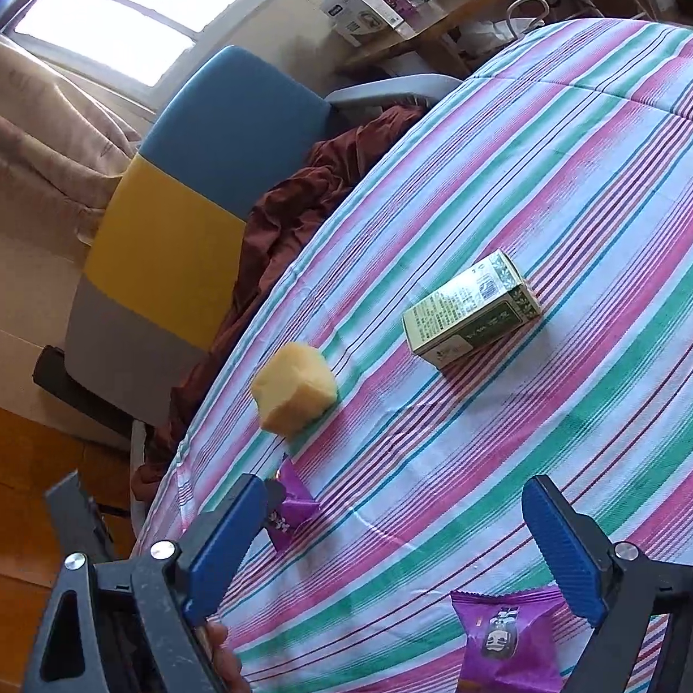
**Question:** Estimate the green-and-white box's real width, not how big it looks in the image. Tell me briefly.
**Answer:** The green-and-white box measures 4.1 cm across.

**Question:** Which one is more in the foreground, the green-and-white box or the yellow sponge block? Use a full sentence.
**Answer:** Weighing the green-and-white box against the yellow sponge block for camera distance, the nearer is the green-and-white box.

